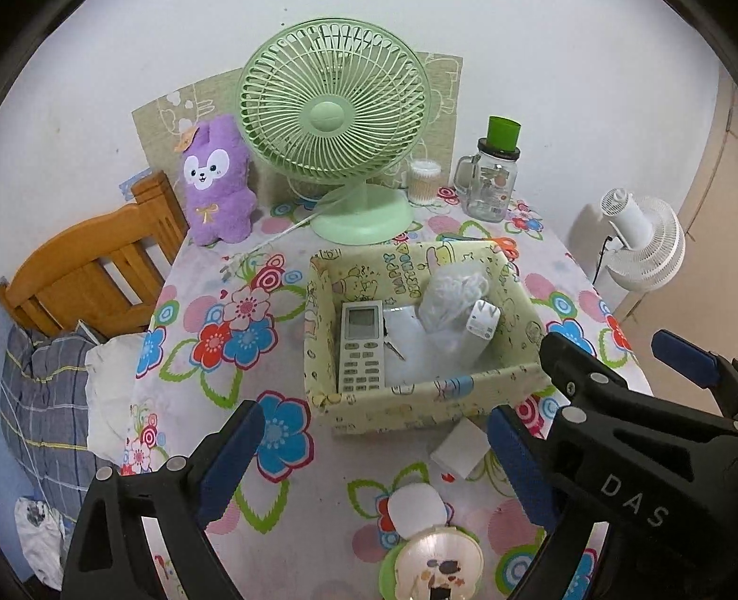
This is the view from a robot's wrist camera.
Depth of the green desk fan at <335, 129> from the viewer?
Estimated at 10.5 inches.

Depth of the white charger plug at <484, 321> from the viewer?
Estimated at 10.4 inches.

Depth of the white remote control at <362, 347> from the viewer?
Estimated at 11.2 inches.

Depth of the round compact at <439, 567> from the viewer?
Estimated at 6.0 inches.

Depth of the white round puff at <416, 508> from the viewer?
Estimated at 7.7 inches.

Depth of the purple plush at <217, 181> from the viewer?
Estimated at 15.4 inches.

